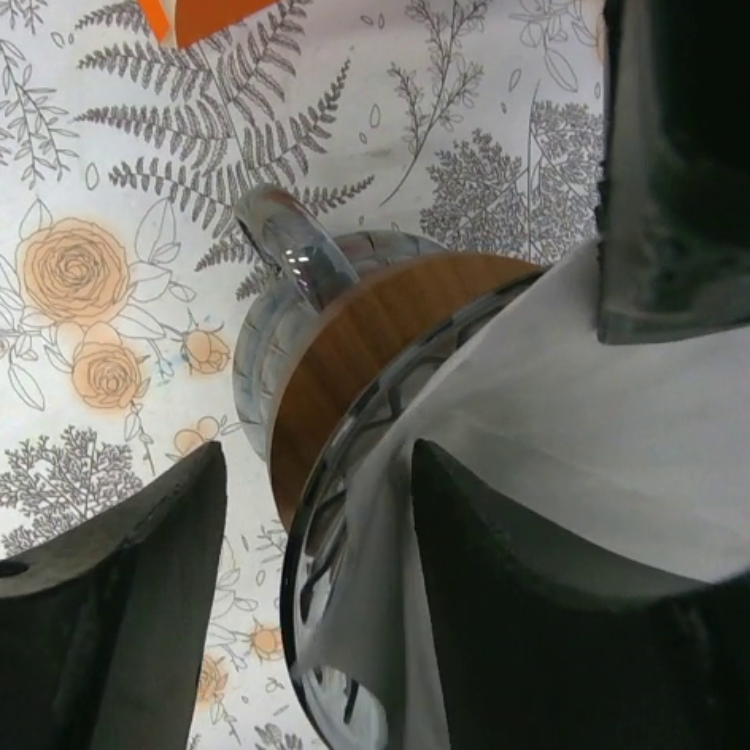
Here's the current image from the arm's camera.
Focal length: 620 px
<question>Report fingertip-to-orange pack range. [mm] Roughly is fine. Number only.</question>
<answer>152</answer>
